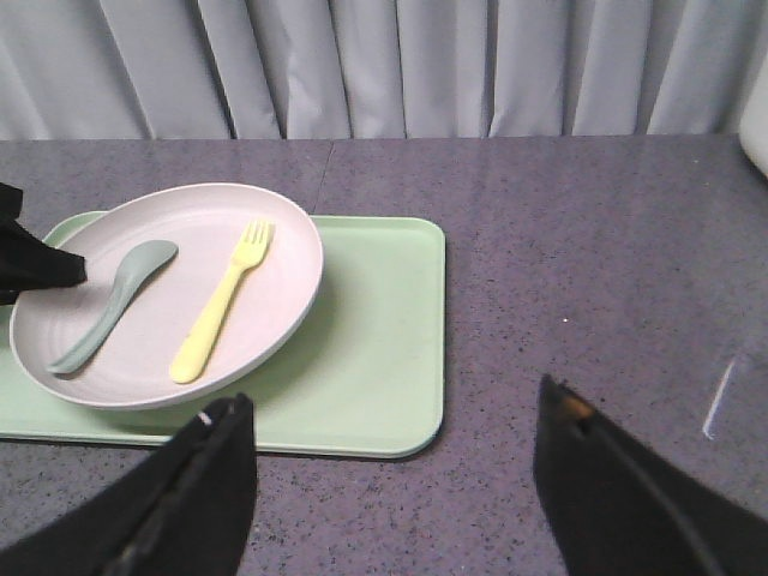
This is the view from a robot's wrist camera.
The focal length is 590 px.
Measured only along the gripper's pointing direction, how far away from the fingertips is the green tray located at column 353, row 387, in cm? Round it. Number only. 26
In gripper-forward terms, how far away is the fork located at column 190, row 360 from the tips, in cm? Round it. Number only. 29
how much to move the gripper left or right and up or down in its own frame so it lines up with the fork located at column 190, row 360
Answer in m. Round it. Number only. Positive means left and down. (0.15, 0.14)
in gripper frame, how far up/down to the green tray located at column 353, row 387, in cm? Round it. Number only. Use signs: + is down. 15
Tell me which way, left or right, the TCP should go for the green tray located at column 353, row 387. left
